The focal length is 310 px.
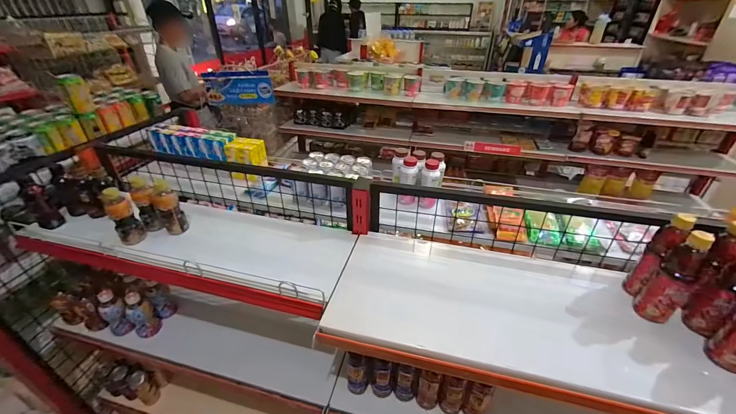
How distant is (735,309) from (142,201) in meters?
1.215

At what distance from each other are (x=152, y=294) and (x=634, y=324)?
1153 mm

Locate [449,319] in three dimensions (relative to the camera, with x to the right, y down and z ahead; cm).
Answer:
(19.4, 27.0, 75.0)

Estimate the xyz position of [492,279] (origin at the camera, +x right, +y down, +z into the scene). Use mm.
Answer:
(300, 176, 758)

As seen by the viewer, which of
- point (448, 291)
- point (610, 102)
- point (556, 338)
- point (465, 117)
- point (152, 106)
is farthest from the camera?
point (465, 117)

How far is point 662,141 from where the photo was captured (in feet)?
5.616

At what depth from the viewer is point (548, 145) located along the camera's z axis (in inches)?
71.94

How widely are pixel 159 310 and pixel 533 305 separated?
3.296ft

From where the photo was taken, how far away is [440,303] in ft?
2.512

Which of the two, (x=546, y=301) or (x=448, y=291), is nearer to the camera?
(x=546, y=301)

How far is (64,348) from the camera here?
1022 millimetres

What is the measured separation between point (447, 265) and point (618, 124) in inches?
60.05

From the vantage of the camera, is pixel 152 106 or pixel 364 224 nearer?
pixel 364 224

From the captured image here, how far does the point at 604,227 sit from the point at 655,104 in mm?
1282

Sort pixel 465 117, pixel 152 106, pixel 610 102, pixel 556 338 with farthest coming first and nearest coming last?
pixel 465 117 → pixel 610 102 → pixel 152 106 → pixel 556 338

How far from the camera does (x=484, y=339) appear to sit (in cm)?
70.8

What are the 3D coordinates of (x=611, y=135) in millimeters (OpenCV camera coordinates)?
(1313, -386, 1692)

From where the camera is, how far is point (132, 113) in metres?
1.184

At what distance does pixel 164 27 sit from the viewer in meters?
2.103

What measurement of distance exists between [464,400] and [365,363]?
0.771ft

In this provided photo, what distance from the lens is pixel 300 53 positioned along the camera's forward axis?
2.531 meters

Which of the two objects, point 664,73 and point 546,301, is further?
point 664,73

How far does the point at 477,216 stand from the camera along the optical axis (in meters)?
0.871
